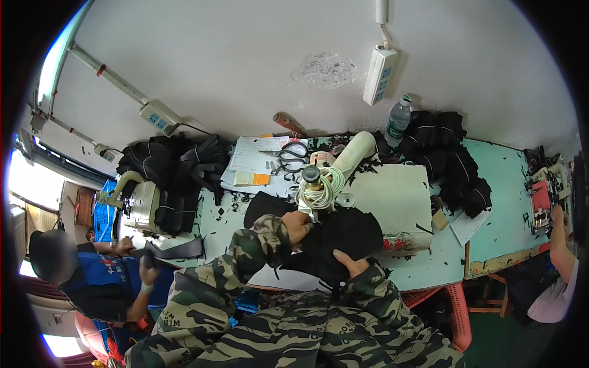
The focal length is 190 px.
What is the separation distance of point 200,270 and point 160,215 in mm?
531

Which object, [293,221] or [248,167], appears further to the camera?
[248,167]

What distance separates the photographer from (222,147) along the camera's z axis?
644mm

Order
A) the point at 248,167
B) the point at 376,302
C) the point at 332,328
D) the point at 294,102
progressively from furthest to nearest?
1. the point at 248,167
2. the point at 294,102
3. the point at 376,302
4. the point at 332,328

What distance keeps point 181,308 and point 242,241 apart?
6.53 inches

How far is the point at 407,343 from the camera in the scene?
21.8 cm

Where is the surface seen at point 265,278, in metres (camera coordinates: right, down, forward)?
(-0.114, 0.268, 0.589)

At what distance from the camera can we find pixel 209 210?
2.285 ft

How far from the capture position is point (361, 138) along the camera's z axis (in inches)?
14.04

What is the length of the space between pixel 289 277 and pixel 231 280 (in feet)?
1.007

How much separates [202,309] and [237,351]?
0.307 feet

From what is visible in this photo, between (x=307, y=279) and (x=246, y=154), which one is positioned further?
(x=246, y=154)

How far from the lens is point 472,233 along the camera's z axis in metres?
0.446

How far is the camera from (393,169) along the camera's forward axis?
0.438m

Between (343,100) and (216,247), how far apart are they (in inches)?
26.29

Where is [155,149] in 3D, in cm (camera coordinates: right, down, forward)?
(-62.1, -21.3, 61.6)

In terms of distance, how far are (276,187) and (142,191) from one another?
0.680m

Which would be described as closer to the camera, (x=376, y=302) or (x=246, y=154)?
(x=376, y=302)

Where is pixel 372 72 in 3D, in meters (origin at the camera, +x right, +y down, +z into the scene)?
(0.162, -0.282, 0.329)

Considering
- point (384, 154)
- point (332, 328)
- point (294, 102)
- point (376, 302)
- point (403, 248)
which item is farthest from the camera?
point (384, 154)

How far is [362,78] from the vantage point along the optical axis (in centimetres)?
38.6

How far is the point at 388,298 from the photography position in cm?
31.8

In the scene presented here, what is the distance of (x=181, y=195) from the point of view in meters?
0.657
